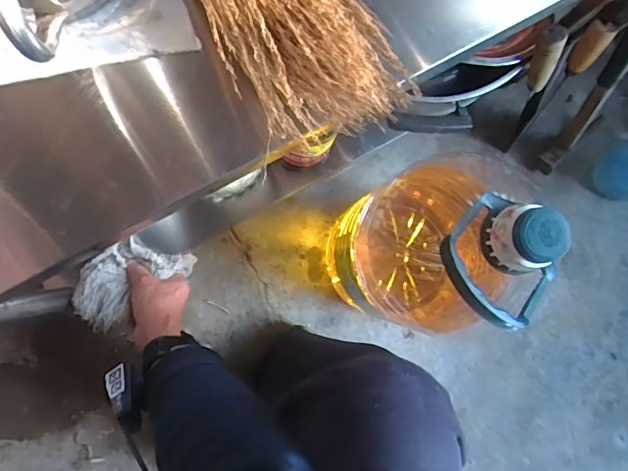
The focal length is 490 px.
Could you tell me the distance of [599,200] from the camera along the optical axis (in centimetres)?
81.9

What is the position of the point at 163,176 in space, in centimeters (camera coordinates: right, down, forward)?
(-14.0, -5.5, 45.3)

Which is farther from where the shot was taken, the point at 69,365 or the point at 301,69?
the point at 69,365

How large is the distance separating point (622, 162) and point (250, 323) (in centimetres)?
66.3

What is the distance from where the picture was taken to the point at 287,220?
0.779 metres

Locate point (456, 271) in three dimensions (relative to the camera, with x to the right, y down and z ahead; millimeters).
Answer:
(102, 26, 348)

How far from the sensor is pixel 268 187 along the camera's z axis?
710 mm

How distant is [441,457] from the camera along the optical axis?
0.316 m

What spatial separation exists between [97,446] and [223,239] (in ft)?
1.194

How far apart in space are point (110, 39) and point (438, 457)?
0.347 meters

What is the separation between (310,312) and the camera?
770 mm

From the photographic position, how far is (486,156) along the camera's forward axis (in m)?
0.808

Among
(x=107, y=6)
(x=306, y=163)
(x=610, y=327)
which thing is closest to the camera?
(x=107, y=6)

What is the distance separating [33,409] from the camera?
73.6 centimetres

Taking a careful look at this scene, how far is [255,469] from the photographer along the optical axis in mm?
313

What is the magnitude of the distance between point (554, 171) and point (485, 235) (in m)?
0.518

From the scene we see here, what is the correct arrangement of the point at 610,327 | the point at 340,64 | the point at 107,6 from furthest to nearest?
1. the point at 610,327
2. the point at 107,6
3. the point at 340,64

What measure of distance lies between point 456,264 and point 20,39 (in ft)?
0.962

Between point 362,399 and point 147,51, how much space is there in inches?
10.80

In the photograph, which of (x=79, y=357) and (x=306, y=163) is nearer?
(x=306, y=163)

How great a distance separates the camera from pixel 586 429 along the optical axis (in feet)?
2.678

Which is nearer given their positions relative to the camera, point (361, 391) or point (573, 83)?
point (361, 391)

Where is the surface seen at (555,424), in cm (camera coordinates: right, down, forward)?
(40.0, 31.3, 80.6)
